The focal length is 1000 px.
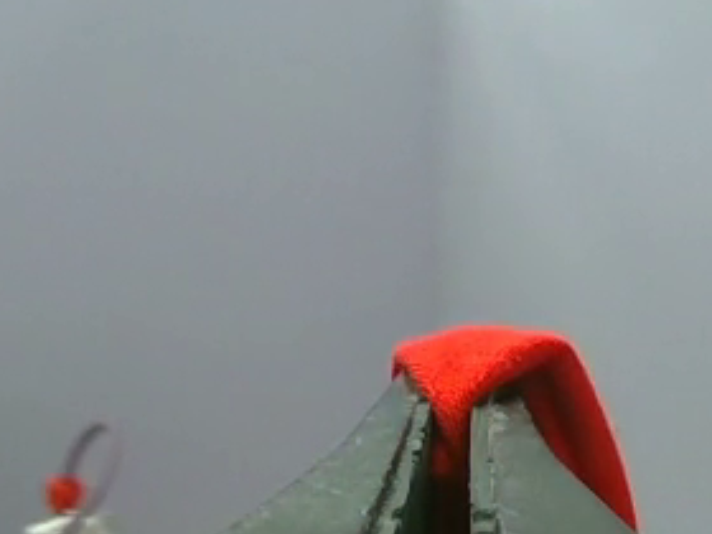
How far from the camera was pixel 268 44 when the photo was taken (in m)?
0.893

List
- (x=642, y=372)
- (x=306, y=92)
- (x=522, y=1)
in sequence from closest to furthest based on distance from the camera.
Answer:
(x=642, y=372), (x=522, y=1), (x=306, y=92)

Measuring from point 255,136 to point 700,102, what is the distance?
400 millimetres

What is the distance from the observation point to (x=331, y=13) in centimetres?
91.2

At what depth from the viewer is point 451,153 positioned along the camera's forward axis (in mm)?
959

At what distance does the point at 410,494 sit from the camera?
0.321 ft

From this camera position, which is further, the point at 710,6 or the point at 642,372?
the point at 642,372

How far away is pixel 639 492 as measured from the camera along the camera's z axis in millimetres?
765

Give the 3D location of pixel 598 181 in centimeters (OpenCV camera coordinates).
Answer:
(19.2, -6.7, 77.2)

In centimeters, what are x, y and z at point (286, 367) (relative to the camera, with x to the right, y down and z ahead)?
(-6.2, 9.2, 93.7)

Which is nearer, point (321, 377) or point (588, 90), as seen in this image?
point (588, 90)

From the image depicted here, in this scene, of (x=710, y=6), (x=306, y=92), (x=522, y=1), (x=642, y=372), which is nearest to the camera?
(x=710, y=6)

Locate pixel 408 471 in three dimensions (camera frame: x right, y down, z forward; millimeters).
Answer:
(6, 21, 103)

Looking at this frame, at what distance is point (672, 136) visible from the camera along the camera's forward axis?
0.693 m

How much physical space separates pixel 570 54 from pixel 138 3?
0.353m

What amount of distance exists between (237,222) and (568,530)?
2.719 feet

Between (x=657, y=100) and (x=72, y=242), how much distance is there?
1.559 ft

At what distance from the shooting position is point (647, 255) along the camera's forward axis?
731mm

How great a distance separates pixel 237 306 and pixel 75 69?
23.9 centimetres

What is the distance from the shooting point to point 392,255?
38.36 inches

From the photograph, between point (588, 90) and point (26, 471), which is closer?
point (588, 90)

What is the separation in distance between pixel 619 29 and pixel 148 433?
0.514 metres

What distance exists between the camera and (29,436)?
2.750 feet
